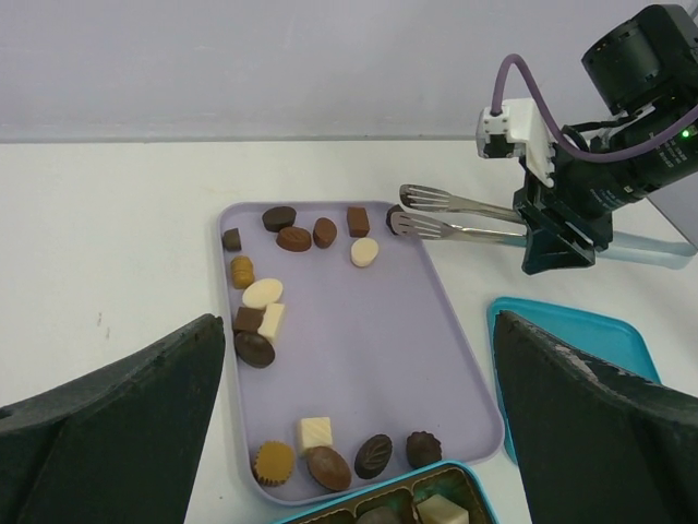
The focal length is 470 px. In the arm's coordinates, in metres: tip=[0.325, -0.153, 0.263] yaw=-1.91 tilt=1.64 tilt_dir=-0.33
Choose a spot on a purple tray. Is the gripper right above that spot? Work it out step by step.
Purple tray: at (374, 368)
Spot straight below the gripper: below the picture
Offset right in the picture ≈ 0.070 m
Offset up in the picture ≈ 0.133 m
Picture right, in the arm's axes = (cos(yaw), sin(yaw)) = (cos(-1.91), sin(-1.91)) = (-0.333, -0.943)
Picture up, in the arm's axes = (-sin(yaw), cos(yaw)) = (0.943, -0.333)
Move = offset right · picture right + offset up · picture up = 0.070 · (-0.333, -0.943) + 0.133 · (0.943, -0.333) = (0.102, -0.110) m
Goal = tip + move = (0.325, -0.153) + (0.102, -0.110) = (0.427, -0.263) m
Distance to move = √(0.102² + (-0.110)²) = 0.150 m
Lined up (within 0.02 m)? 0.150 ≥ 0.02, so no
